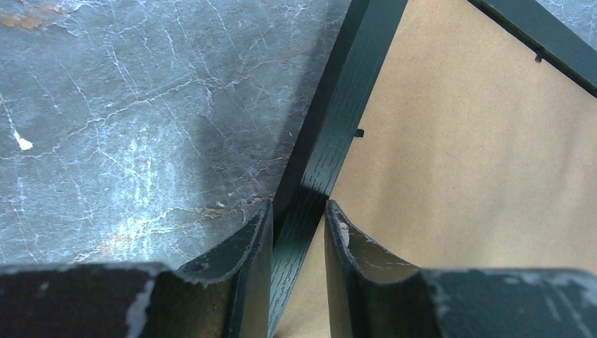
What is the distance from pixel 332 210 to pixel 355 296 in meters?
0.07

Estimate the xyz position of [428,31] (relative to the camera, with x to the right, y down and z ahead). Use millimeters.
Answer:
(67, -74, 163)

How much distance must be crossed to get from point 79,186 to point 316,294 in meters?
0.13

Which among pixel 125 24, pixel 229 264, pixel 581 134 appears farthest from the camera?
pixel 581 134

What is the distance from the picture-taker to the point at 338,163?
15.2cm

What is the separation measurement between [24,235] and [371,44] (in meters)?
0.18

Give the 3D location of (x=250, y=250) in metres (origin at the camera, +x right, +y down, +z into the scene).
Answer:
(-0.015, 0.023, 0.087)

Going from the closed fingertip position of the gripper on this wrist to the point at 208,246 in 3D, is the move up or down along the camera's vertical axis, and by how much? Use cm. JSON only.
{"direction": "down", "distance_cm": 2.1}

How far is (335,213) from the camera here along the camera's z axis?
4.75 inches

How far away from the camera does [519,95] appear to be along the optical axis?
18.9 cm

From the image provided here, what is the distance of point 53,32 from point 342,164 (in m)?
0.14

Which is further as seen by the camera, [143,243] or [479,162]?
[479,162]

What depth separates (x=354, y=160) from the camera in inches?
6.34

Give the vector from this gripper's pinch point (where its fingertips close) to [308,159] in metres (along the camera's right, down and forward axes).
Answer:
(0.004, -0.023, -0.005)

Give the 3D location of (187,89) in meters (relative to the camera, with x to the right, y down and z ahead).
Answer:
(-0.054, -0.037, 0.142)

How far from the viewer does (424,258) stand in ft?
0.61

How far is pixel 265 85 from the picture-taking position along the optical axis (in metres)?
0.15

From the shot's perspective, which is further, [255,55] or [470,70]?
[470,70]

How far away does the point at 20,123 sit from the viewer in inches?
4.90

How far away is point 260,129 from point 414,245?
0.370ft

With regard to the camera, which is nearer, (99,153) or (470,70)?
(99,153)

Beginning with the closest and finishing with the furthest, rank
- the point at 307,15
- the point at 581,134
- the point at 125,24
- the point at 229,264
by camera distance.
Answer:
the point at 229,264
the point at 125,24
the point at 307,15
the point at 581,134

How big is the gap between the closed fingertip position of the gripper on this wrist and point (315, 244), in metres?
0.03

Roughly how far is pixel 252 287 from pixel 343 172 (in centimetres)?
9.7

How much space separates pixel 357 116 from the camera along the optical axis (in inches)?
5.96

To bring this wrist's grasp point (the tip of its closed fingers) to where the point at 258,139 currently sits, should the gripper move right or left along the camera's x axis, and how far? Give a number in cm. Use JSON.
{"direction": "left", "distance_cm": 2.1}

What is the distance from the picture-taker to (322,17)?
0.15 meters
